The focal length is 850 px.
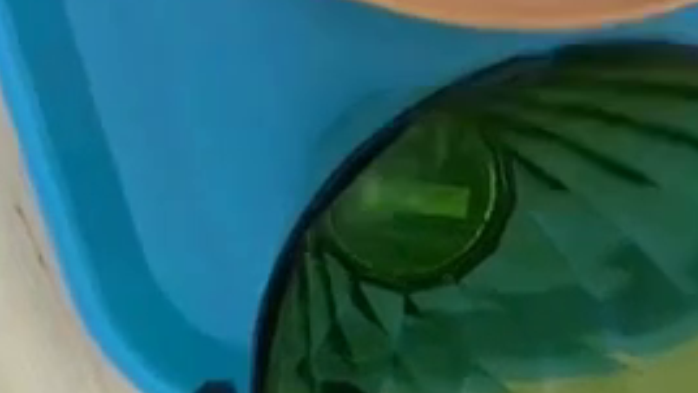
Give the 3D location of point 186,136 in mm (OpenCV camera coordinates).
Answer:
(-52, -19, 267)

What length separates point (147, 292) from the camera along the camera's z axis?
0.896 ft

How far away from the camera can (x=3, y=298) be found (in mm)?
271

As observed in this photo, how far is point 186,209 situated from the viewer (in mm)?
271

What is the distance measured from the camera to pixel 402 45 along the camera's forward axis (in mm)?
273

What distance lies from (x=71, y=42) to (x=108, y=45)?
11 mm

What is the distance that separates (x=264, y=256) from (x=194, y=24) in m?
0.08

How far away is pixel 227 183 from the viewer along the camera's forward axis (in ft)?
0.89

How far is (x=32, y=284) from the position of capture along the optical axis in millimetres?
272

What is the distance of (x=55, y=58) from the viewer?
0.25 metres

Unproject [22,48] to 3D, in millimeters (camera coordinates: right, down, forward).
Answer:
(-97, -45, 243)

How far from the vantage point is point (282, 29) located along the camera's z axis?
0.880 ft

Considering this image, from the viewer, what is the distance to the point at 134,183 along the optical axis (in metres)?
0.27

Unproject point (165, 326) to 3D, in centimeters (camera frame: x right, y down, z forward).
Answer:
(-6.1, 4.3, 27.5)
